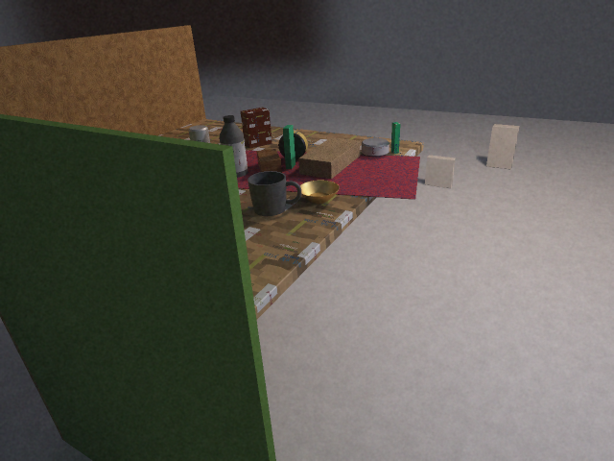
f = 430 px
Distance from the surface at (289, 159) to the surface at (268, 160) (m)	0.068
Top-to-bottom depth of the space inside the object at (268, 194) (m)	0.075
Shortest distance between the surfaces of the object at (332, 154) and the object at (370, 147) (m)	0.009
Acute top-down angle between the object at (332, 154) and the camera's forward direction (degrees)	30
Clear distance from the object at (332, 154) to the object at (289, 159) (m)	0.040
